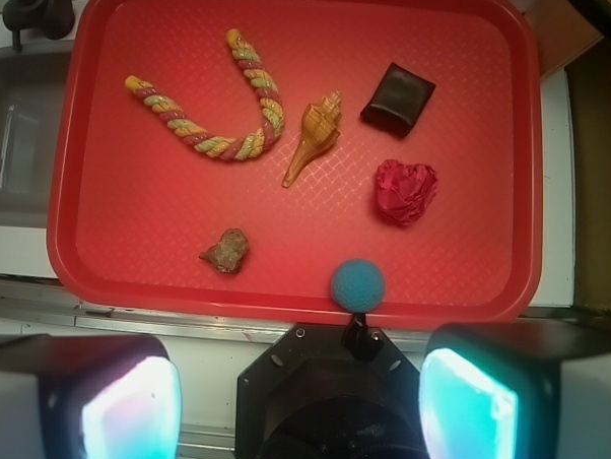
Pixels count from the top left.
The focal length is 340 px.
* **the surface at column 311, row 215 range from camera:** 28.3 cm.
* **range the surface at column 252, row 230 to the surface at column 311, row 215:** 5.1 cm.
* **the surface at column 252, row 230 depth (from camera):** 28.0 cm.
